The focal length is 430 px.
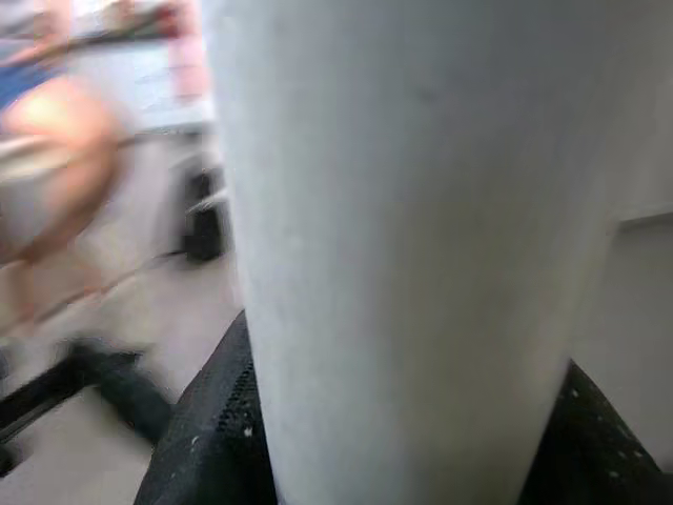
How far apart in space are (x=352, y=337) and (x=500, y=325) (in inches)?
0.78

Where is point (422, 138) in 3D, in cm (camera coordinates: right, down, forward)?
(1.0, -1.3, 5.1)

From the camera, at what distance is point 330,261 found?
0.185 feet

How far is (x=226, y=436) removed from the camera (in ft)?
0.198

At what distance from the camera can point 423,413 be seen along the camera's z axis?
0.063 m

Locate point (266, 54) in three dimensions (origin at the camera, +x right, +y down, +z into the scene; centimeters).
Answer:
(-0.9, -2.4, 5.3)

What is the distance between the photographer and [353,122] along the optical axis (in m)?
0.051

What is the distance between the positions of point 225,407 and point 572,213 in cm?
5.5

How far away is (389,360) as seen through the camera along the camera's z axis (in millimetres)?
59

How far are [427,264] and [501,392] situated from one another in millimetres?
25

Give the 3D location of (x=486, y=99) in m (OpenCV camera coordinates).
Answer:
(0.018, -0.017, 0.050)

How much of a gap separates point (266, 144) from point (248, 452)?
44mm

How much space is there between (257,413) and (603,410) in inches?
2.24

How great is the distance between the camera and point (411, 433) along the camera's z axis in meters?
0.064

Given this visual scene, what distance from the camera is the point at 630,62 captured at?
0.051 meters

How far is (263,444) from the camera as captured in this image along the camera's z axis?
0.064m

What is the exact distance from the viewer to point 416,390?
0.199 feet

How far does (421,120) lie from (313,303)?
0.091ft
